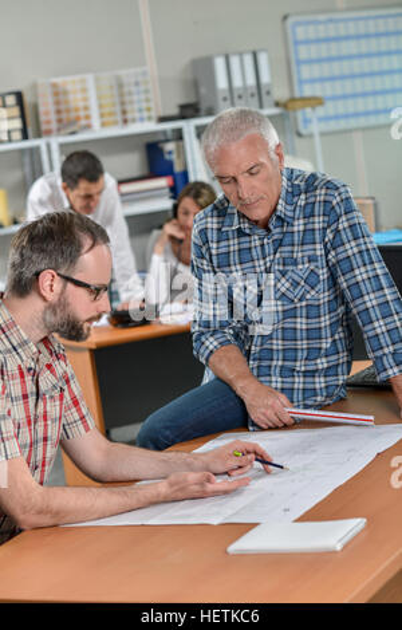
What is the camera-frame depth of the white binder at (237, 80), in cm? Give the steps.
Edge pixels: (233, 53), (239, 107)
Physical size across the view ≈ 36.5 cm
Apparent size = √((239 − 233)² + (107 − 53)²) = 54 px
Focal length ≈ 880 px
Distance from the camera = focal length × physical size / apparent size = 880 × 36.5 / 54 = 594.8 cm
